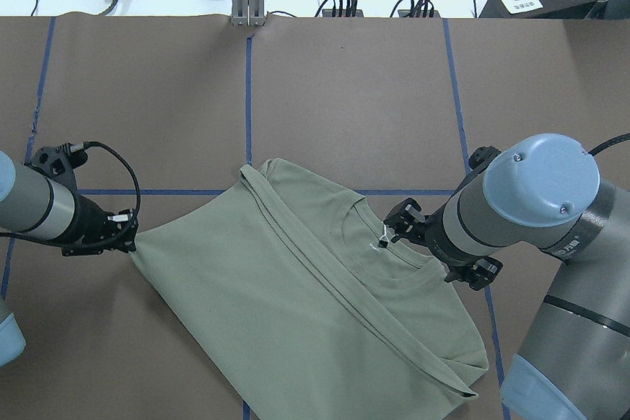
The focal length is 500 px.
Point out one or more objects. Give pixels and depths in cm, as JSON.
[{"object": "aluminium frame post", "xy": [247, 9], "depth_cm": 98.9}]
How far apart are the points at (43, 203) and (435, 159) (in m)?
0.683
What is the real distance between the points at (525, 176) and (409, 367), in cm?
45.3
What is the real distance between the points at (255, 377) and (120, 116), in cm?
54.6
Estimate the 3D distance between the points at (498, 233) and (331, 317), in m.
0.381
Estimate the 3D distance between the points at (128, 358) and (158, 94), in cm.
50.6
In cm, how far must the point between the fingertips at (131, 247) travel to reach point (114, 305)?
10.1
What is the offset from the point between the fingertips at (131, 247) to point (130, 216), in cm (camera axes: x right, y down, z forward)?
2.3, -4.4, -9.5
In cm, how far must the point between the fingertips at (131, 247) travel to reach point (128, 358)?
17.4
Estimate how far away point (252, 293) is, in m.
0.831
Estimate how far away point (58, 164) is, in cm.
66.5
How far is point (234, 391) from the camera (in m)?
0.776
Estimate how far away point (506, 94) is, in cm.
98.0
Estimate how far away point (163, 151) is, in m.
0.930
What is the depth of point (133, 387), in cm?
78.1
